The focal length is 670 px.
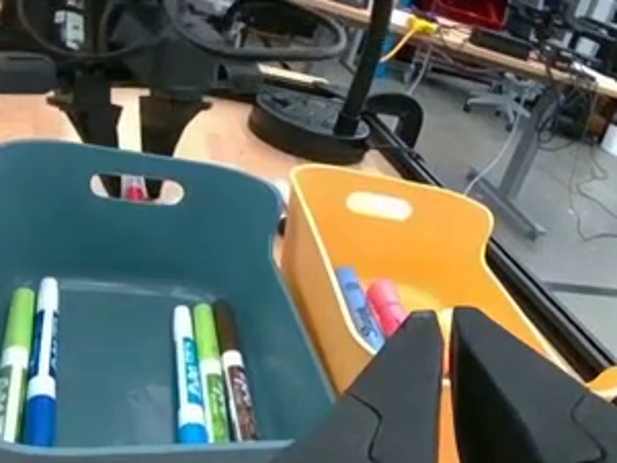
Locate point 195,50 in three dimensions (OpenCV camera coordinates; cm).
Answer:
(-6.6, -10.7, 39.8)

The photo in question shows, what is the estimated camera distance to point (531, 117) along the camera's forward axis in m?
3.08

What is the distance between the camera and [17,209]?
34.0 centimetres

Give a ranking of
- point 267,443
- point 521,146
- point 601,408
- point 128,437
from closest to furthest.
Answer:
point 601,408 < point 267,443 < point 128,437 < point 521,146

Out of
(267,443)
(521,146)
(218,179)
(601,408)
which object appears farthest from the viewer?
(521,146)

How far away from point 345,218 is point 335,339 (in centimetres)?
14.7

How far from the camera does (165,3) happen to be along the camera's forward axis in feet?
1.21

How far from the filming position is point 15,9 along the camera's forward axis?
0.66 meters

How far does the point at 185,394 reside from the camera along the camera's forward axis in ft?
1.01

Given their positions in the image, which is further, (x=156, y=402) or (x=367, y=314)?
(x=367, y=314)

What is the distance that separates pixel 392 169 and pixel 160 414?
1.386 ft

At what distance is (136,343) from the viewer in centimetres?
34.6

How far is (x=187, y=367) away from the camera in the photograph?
0.33m

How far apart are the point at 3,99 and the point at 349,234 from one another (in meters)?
0.34

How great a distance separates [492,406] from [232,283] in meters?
0.32

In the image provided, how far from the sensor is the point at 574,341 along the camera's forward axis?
0.46m

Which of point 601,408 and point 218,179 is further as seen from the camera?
point 218,179

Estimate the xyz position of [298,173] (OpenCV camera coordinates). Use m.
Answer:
(-0.005, -0.035, 0.400)

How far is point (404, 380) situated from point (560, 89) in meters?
3.12

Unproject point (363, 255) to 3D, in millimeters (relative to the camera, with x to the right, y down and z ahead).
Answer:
(38, 16, 444)

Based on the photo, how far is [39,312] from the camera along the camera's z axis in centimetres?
33.1

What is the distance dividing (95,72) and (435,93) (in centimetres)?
475.3

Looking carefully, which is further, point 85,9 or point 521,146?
point 521,146
